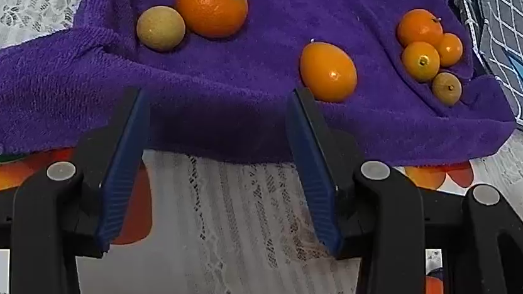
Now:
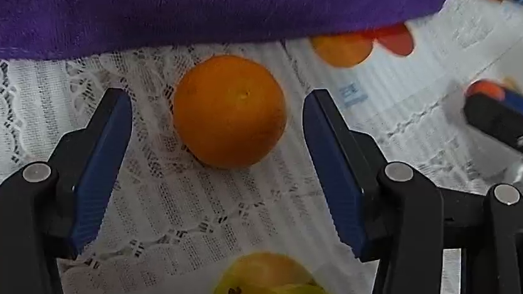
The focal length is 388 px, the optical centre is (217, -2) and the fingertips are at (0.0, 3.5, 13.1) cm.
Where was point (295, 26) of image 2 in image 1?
[398, 158]
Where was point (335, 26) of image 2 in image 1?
[424, 160]
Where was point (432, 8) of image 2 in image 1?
[491, 151]
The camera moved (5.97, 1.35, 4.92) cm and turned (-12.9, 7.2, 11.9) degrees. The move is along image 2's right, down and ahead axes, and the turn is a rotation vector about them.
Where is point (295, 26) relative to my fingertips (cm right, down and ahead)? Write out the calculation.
Match in image 1: (398, 158)
Lens distortion: too large to triangulate
Estimated depth ~ 18.1 cm
Right of the camera = (x - centre x) * depth / focal length = (295 - 217) * 18.1 / 388 = 3.6 cm
Down from the camera = (y - centre y) * depth / focal length = (26 - (-2)) * 18.1 / 388 = 1.3 cm
Offset = (right, down, depth) - fingertips = (3.6, 1.3, 18.1) - (0.0, 3.5, 13.1) = (3.6, -2.2, 5.0) cm
Would the fingertips close on that exact spot? no
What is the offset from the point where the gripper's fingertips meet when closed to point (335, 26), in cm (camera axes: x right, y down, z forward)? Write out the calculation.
Match in image 1: (424, 160)
Lens distortion: too large to triangulate
Estimated depth ~ 19.3 cm
Right of the camera ~ 6.1 cm
Down from the camera ~ 1.4 cm
Offset = (right, down, depth) - fingertips = (6.1, 1.4, 19.3) - (0.0, 3.5, 13.1) = (6.1, -2.1, 6.2) cm
Would the fingertips close on that exact spot? no
